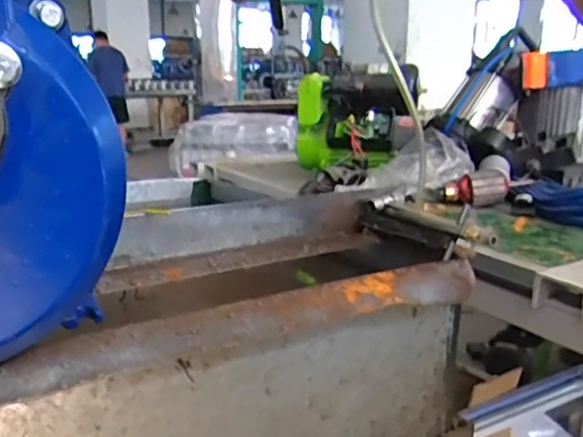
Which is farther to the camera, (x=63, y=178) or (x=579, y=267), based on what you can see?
(x=579, y=267)

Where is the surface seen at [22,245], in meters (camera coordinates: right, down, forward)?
(-0.130, 0.013, 0.278)

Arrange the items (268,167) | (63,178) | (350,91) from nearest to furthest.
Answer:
(63,178) < (350,91) < (268,167)

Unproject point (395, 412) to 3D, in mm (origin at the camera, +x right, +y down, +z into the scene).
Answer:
(93, 173, 515)

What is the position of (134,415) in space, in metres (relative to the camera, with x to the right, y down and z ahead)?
(-0.103, 0.129, 0.375)

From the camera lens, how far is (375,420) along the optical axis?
1.654ft

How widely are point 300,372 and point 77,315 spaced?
0.17 meters

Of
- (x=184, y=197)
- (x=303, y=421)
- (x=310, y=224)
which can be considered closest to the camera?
(x=303, y=421)

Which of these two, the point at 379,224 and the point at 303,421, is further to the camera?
the point at 379,224

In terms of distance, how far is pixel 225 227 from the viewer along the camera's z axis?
52.0 centimetres

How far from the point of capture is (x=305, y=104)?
1100 millimetres

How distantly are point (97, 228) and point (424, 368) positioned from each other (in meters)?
0.35

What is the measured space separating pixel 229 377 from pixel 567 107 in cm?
84.0

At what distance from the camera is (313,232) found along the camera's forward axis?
575 mm

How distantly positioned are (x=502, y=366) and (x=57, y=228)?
5.456ft

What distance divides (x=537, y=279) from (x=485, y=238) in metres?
0.16

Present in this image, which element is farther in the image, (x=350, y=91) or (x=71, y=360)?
(x=350, y=91)

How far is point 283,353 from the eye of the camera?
17.00 inches

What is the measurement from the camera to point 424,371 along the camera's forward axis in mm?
532

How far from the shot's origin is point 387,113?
1105 millimetres

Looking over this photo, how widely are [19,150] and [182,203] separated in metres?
0.69

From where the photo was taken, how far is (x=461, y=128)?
3.325 feet

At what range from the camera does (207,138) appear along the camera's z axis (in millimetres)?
2847
